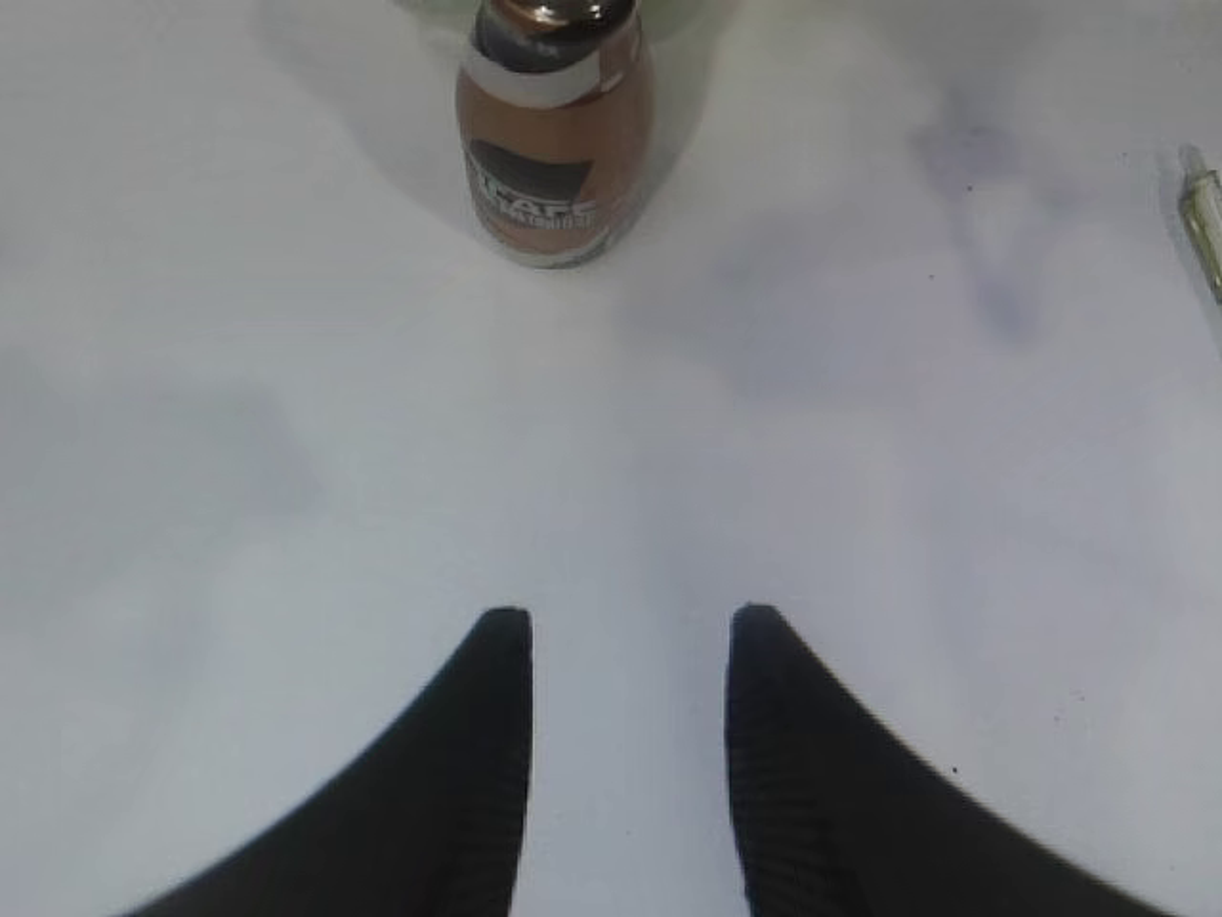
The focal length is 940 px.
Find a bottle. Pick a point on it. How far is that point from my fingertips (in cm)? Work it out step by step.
Where the fingertips would meet: pixel (630, 675), depth ≈ 12.0 cm
Bottle: pixel (558, 71), depth ≈ 22.4 cm
Ahead = object depth − fingertip depth = 22.4 − 12.0 = 10.4 cm
Right of the fingertips ≈ -1.5 cm
Down from the fingertips ≈ -11.6 cm
Total distance = √(ahead² + right² + down²) = √(10.4² + (-1.5)² + (-11.6)²) = 15.7 cm
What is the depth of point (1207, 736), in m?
0.333
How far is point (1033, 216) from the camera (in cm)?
35.7
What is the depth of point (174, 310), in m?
0.329
